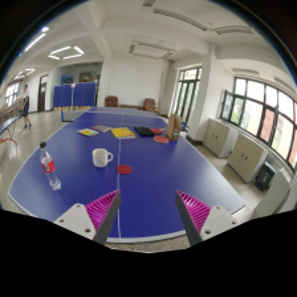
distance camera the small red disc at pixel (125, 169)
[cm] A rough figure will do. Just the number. 66
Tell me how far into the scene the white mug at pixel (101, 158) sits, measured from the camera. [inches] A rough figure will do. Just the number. 23
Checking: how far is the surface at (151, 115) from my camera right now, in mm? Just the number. 2338
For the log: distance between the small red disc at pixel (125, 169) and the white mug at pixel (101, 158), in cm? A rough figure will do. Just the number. 15
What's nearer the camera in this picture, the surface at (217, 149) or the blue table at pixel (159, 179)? blue table at pixel (159, 179)
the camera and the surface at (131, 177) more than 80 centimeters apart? no
